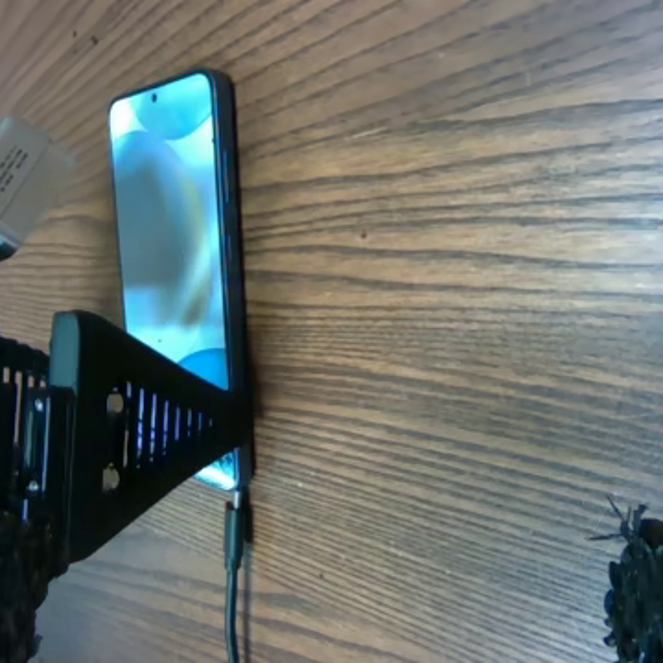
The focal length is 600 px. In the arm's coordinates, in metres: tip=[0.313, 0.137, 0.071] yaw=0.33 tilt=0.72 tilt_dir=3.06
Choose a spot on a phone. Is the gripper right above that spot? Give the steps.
Phone: pixel (172, 120)
Spot straight below the gripper: (531, 422)
Gap right in the picture ≈ -0.139 m
Gap up in the picture ≈ 0.090 m
Picture right, in the arm's axes = (cos(yaw), sin(yaw)) = (cos(0.33), sin(0.33)) = (0.946, 0.324)
Picture up, in the arm's axes = (-sin(yaw), cos(yaw)) = (-0.324, 0.946)
Move = gap right × picture right + gap up × picture up = -0.139 × (0.946, 0.324) + 0.090 × (-0.324, 0.946) = (-0.161, 0.040) m
New position = tip + move = (0.313, 0.137) + (-0.161, 0.040) = (0.152, 0.177) m
Length of the move = √((-0.161)² + 0.040²) = 0.166 m
Lined up (within 0.02 m)? 0.166 ≥ 0.02, so no
